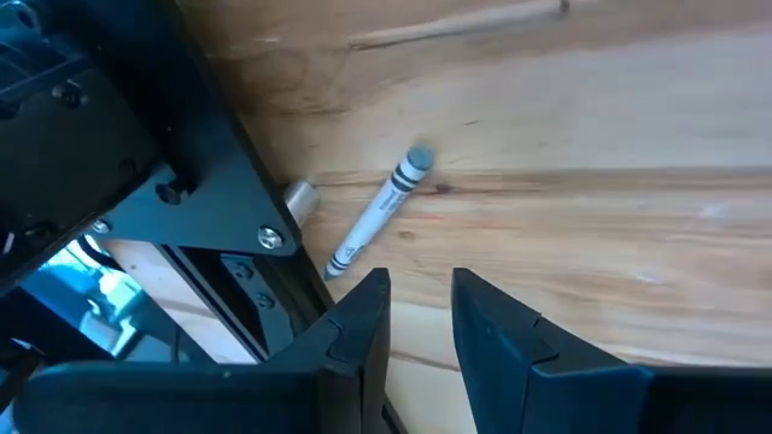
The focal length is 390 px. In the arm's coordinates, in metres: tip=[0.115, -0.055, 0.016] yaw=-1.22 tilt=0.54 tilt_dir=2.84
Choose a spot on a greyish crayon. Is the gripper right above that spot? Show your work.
Greyish crayon: pixel (376, 210)
Spot straight below the gripper: (452, 211)
Offset right in the image ≈ -0.025 m
Offset up in the image ≈ -0.002 m
Image right, in the arm's axes = (cos(yaw), sin(yaw)) = (cos(-1.22), sin(-1.22)) = (0.344, -0.939)
Image up, in the arm's axes = (-sin(yaw), cos(yaw)) = (0.939, 0.344)
Move = offset right · image right + offset up · image up = -0.025 · (0.344, -0.939) + (-0.002) · (0.939, 0.344) = (-0.010, 0.023) m
New position = tip + move = (0.115, -0.055) + (-0.010, 0.023) = (0.105, -0.032) m
Length of the move = √((-0.010)² + 0.023²) = 0.025 m
Lined up (within 0.02 m)? 0.025 ≥ 0.02, so no
